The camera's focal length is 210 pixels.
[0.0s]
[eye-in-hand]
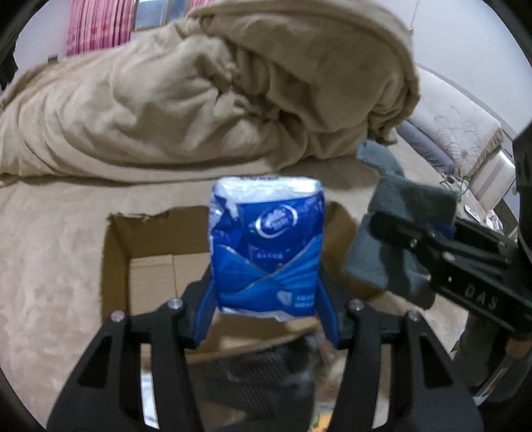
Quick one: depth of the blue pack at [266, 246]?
9.5 cm.
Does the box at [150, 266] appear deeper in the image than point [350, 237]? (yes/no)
No.
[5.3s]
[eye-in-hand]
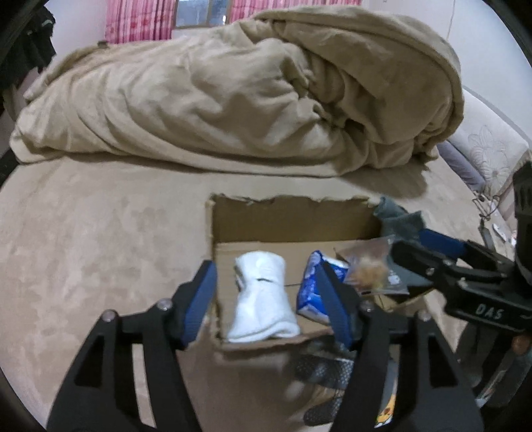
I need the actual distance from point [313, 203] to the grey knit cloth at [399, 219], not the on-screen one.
11.0 cm.
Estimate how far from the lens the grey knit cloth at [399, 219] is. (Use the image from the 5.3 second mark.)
20.2 cm.
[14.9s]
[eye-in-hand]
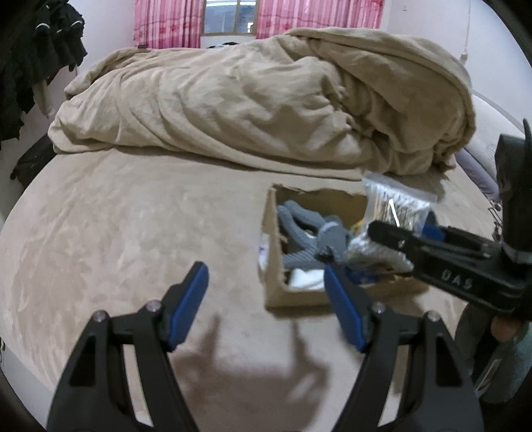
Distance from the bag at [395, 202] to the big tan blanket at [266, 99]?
25.8 cm.
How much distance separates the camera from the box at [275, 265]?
17.1 cm.
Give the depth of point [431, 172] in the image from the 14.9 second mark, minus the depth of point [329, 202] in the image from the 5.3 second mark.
32.7 cm.
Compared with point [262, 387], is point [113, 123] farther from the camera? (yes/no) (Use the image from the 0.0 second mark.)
Yes.
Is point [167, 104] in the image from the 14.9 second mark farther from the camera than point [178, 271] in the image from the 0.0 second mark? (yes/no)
Yes.
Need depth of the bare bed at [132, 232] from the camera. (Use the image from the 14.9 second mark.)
23.9 cm.
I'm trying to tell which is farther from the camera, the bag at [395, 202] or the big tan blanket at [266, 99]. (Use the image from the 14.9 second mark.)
The big tan blanket.
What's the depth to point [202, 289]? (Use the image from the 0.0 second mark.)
8.7 cm.
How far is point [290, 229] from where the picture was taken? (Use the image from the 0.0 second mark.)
9.5 cm.
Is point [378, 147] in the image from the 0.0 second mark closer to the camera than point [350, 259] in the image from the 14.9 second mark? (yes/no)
Yes.
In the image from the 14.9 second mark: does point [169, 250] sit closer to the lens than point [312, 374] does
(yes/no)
No.
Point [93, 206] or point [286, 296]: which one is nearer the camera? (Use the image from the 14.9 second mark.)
Point [286, 296].
